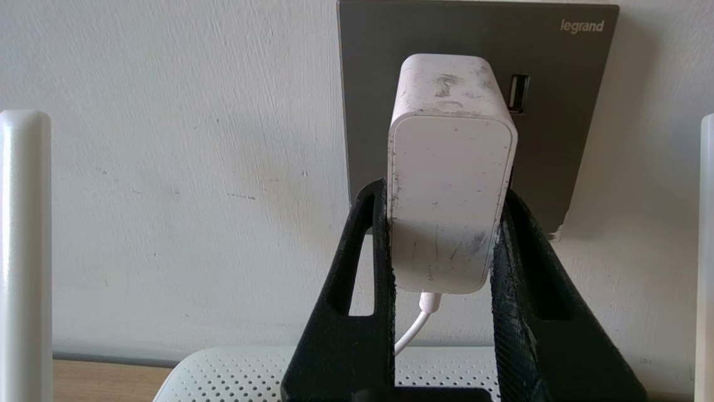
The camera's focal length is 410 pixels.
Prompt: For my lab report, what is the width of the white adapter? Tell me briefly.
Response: Somewhere near 1.2 inches.

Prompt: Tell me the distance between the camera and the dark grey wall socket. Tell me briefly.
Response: Estimated at 5.8 inches.

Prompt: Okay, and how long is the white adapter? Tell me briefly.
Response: Around 2.9 inches, longest side.

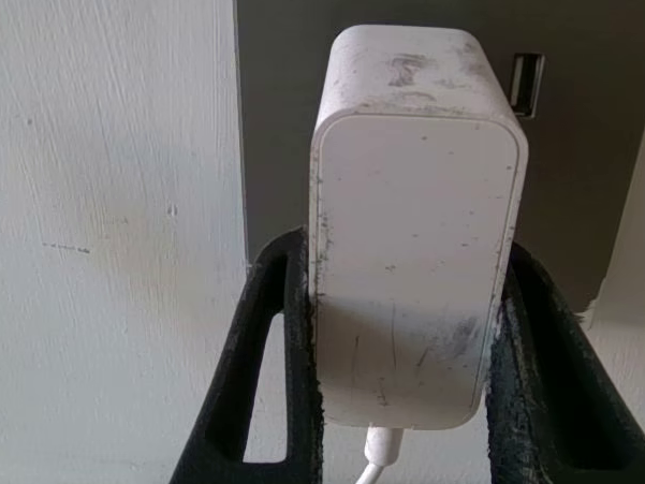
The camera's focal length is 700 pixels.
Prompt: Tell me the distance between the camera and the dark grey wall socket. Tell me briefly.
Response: Estimated at 6.3 inches.

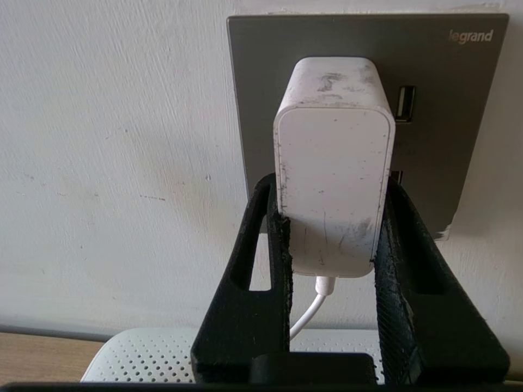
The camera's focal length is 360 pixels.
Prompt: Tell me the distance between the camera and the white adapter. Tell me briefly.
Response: Estimated at 3.8 inches.

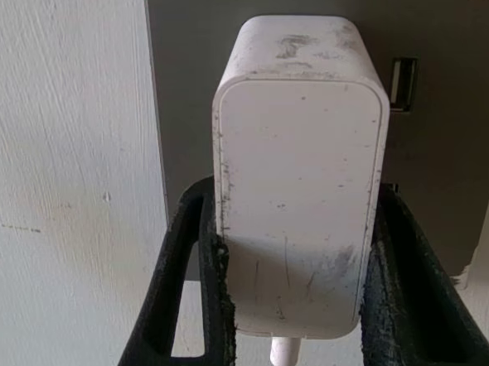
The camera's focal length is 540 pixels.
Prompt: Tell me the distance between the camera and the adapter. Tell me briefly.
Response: Estimated at 4.0 inches.

